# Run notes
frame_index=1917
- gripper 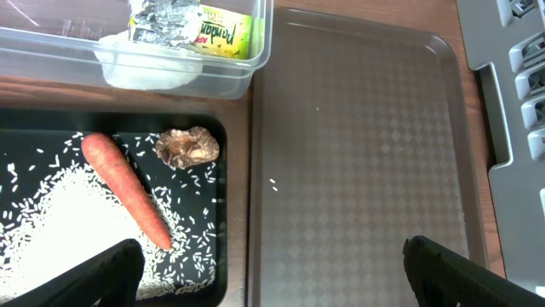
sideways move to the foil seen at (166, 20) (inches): left: 4.2
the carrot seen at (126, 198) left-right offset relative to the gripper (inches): left: 5.6
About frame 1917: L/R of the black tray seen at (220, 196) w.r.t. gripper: left
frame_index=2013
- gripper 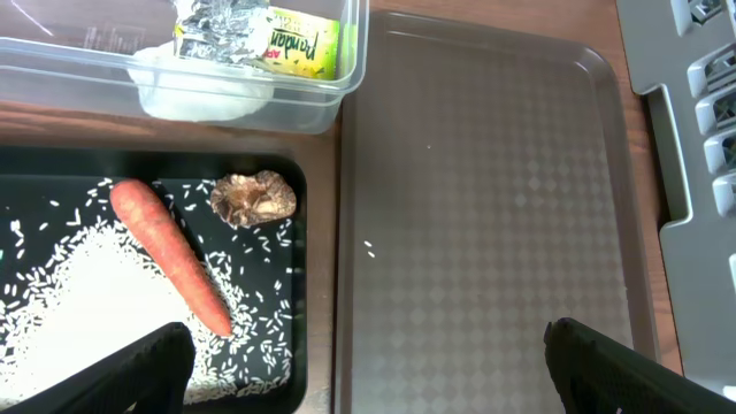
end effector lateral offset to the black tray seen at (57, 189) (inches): left: 9.2
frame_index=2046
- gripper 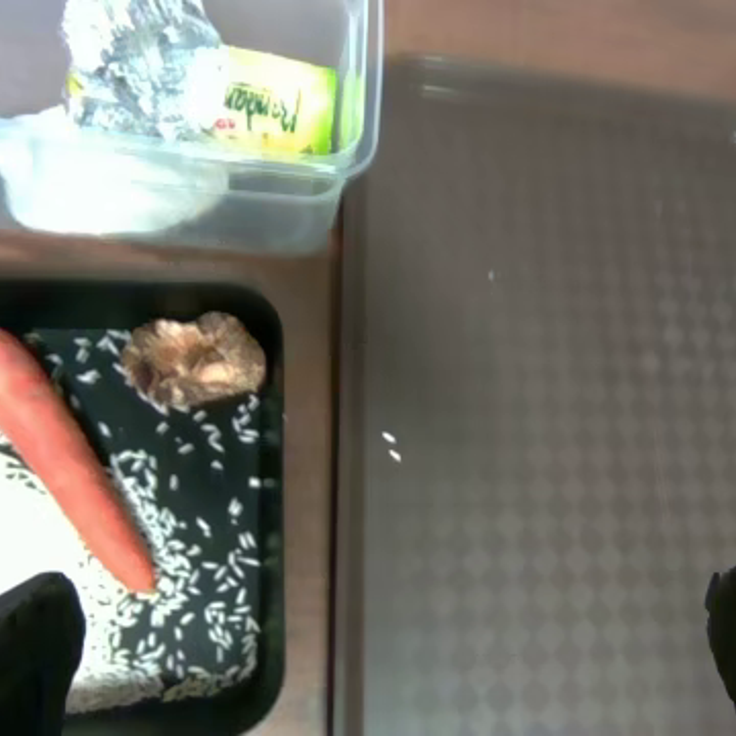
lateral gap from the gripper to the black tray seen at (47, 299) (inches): left: 6.2
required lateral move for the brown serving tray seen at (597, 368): right
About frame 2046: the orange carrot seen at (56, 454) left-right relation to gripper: left
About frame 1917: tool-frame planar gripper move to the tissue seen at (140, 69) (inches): left: 5.0 / up: 1.2
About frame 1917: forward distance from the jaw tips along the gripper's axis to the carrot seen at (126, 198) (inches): 5.9
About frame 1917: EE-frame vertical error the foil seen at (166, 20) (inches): up: 2.8
